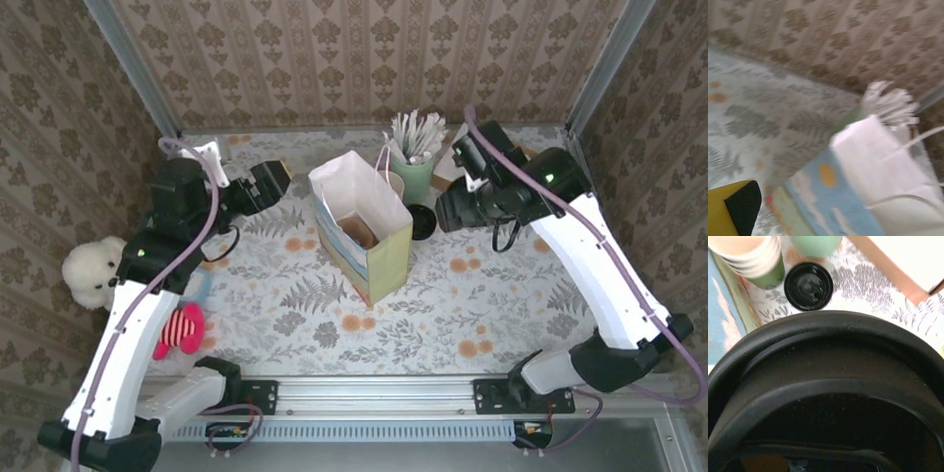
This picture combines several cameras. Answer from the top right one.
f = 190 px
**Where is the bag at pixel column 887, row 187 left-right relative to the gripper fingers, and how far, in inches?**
right by 2.6

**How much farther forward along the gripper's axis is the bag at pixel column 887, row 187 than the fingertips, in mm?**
183

